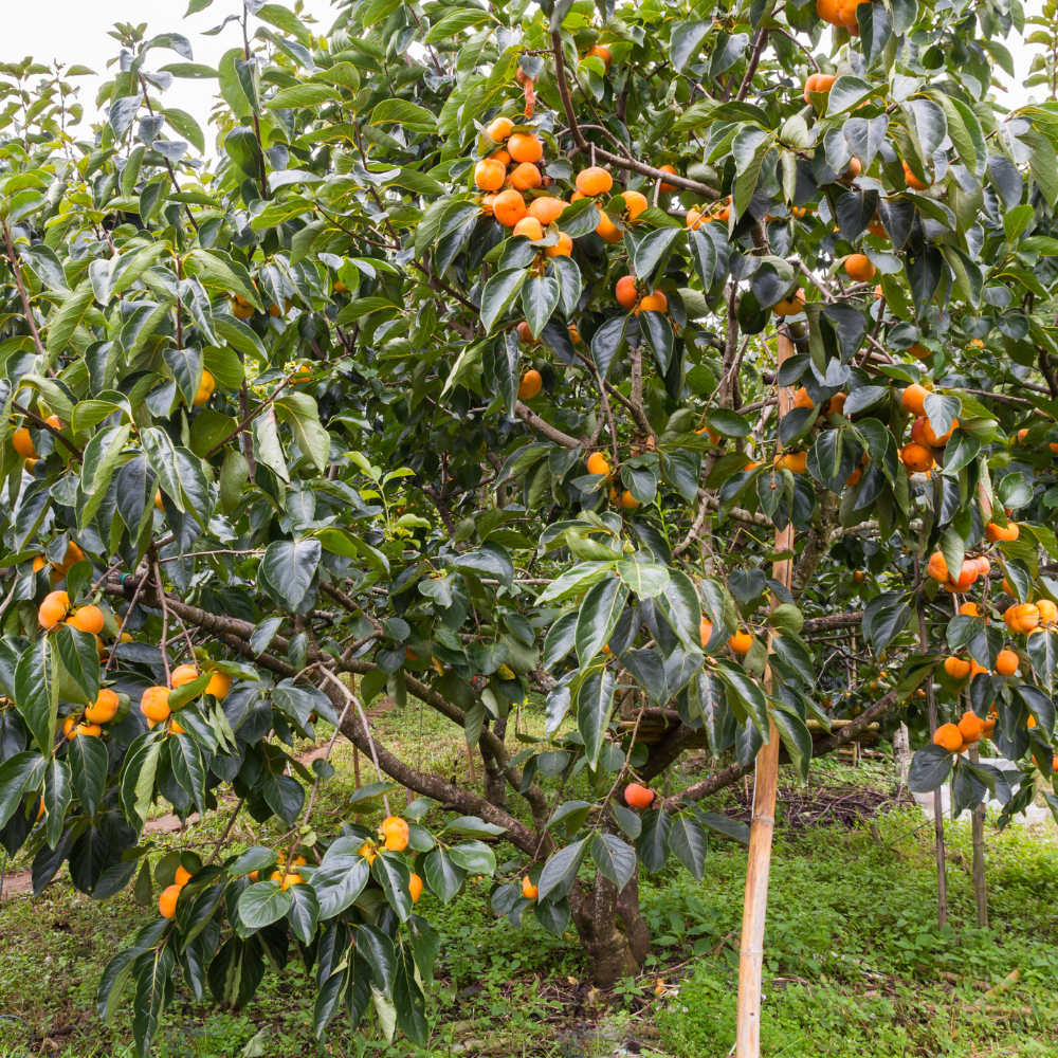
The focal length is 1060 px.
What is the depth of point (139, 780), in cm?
199.5
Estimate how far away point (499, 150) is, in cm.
228.7
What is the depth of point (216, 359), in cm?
215.1
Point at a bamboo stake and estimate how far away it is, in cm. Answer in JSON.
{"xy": [762, 830], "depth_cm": 240.1}
